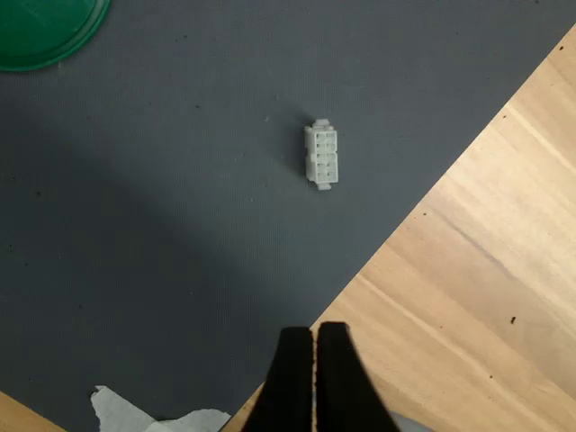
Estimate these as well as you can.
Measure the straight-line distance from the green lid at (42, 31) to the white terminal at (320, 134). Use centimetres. ~12.6 centimetres
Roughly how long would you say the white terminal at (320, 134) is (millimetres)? ~32 millimetres
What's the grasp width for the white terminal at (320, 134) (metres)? ~0.014 metres
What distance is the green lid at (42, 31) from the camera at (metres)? ~0.234 metres
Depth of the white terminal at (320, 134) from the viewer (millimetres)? ~242 millimetres
